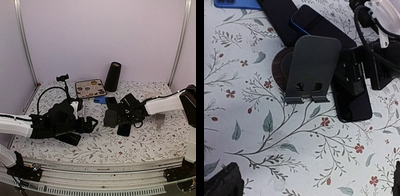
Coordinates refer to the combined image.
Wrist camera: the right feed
The lateral offset of the phone stand at pixel (311,65) from the gripper fingertips is 1 centimetre left.
The forward offset of the phone stand at pixel (311,65) from the gripper's fingertips along the gripper's axis is 17 centimetres.
